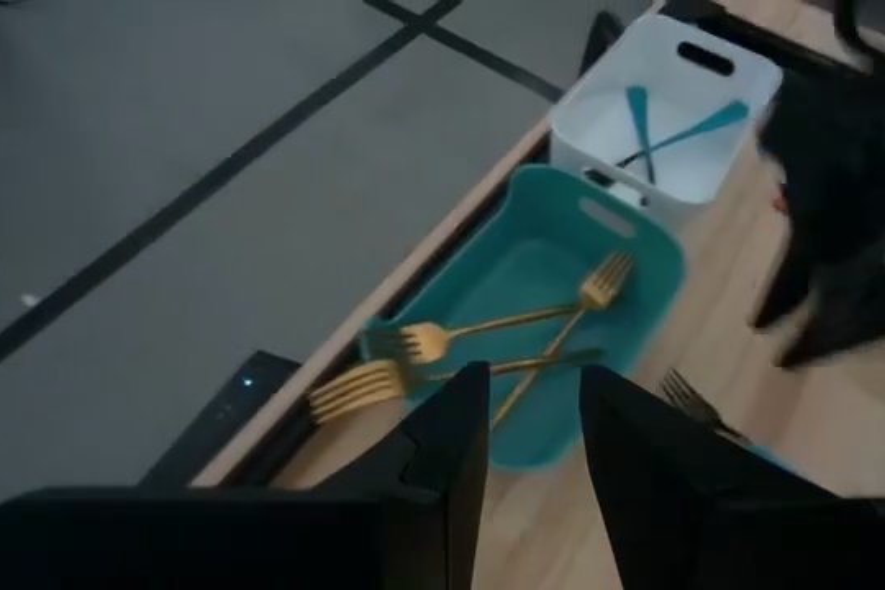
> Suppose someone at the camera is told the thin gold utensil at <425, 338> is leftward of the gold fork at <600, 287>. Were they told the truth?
yes
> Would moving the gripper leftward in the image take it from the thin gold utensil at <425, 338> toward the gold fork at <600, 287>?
no
